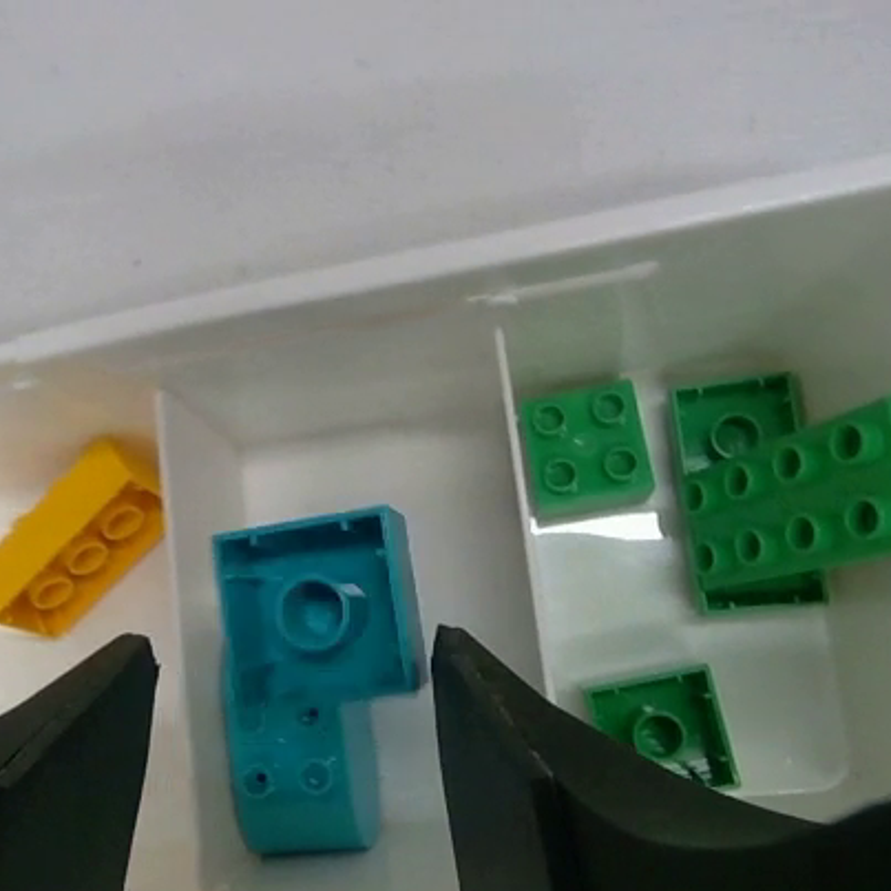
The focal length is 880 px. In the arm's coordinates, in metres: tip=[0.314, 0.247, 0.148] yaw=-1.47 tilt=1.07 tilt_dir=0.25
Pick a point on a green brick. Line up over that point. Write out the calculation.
Green brick: at (841, 491)
Where the gripper would land: (378, 662)
Offset right in the image ~ 0.104 m
Offset up in the image ~ 0.033 m
Image right, in the arm's axes = (cos(yaw), sin(yaw)) = (cos(-1.47), sin(-1.47)) = (0.101, -0.995)
Image up, in the arm's axes = (-sin(yaw), cos(yaw)) = (0.995, 0.101)
Move = offset right * image right + offset up * image up = 0.104 * (0.101, -0.995) + 0.033 * (0.995, 0.101) = (0.043, -0.100) m
Goal = tip + move = (0.314, 0.247) + (0.043, -0.100) = (0.357, 0.147) m
Length of the move = sqrt(0.043**2 + (-0.100)**2) = 0.109 m
Lined up before the move (within 0.02 m)? 0.109 >= 0.02, so no
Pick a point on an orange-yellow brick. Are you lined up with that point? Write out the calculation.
Orange-yellow brick: at (93, 525)
Where the gripper would land: (378, 662)
Offset right in the image ~ -0.091 m
Offset up in the image ~ 0.042 m
Image right, in the arm's axes = (cos(yaw), sin(yaw)) = (cos(-1.47), sin(-1.47)) = (0.101, -0.995)
Image up, in the arm's axes = (-sin(yaw), cos(yaw)) = (0.995, 0.101)
Move = offset right * image right + offset up * image up = -0.091 * (0.101, -0.995) + 0.042 * (0.995, 0.101) = (0.033, 0.095) m
Goal = tip + move = (0.314, 0.247) + (0.033, 0.095) = (0.347, 0.342) m
Length of the move = sqrt(0.033**2 + 0.095**2) = 0.101 m
Lined up (within 0.02 m)? 0.101 >= 0.02, so no
